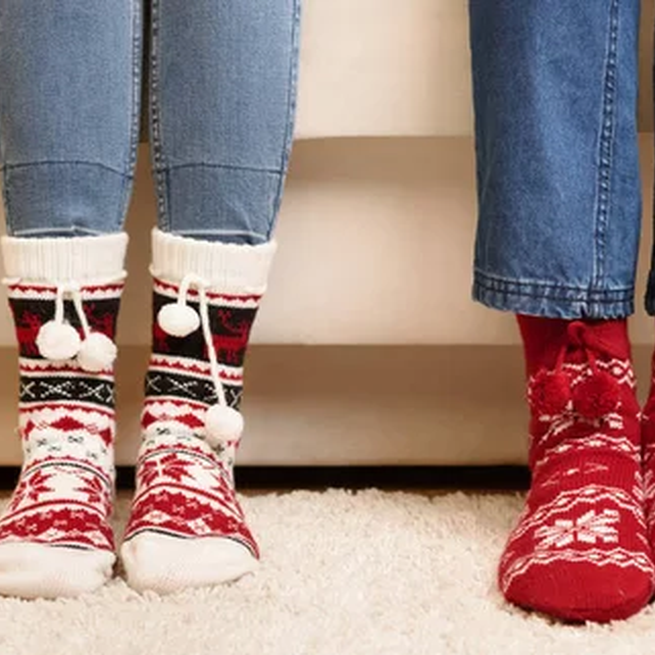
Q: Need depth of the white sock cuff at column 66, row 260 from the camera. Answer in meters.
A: 1.244 m
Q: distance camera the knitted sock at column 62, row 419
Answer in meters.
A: 1.268 m
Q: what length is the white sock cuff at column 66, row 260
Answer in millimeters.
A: 86 mm
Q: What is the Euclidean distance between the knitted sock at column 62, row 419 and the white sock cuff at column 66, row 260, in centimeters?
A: 11.6 cm
